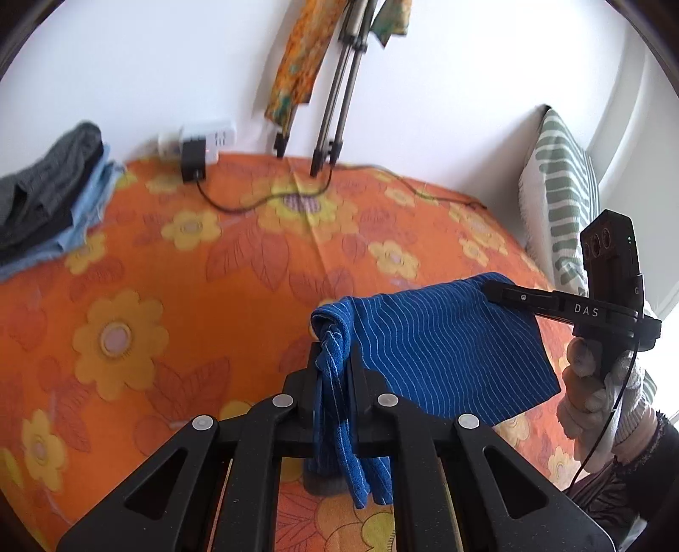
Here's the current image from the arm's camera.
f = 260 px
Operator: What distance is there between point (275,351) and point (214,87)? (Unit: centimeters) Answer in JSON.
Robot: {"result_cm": 42.4}
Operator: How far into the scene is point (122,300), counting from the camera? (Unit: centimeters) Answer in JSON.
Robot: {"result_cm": 17.9}
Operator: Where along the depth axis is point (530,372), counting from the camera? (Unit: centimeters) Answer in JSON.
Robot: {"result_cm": 14.7}
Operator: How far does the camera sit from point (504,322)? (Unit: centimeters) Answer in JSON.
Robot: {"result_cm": 18.1}
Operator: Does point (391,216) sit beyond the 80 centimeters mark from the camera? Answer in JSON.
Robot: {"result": false}
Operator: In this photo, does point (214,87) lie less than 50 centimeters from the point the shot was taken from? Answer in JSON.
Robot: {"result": true}
